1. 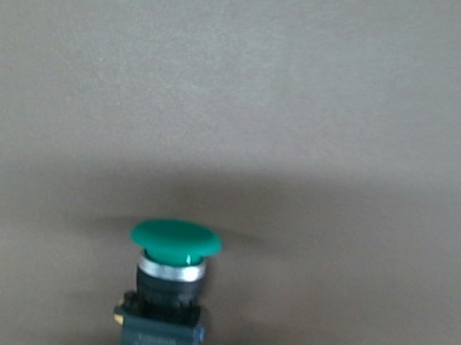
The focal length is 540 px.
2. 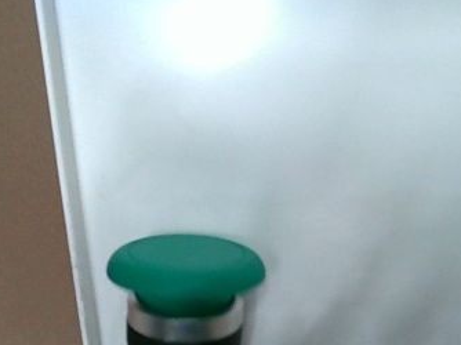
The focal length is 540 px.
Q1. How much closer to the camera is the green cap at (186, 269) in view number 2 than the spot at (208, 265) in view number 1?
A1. 10.6cm

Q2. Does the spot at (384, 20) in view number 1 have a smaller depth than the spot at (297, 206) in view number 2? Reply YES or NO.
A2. NO

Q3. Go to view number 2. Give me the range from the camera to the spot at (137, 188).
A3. 19.8cm

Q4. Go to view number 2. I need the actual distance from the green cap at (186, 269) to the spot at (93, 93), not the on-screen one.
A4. 8.6cm

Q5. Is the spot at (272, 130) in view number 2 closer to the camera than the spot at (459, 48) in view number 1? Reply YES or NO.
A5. YES

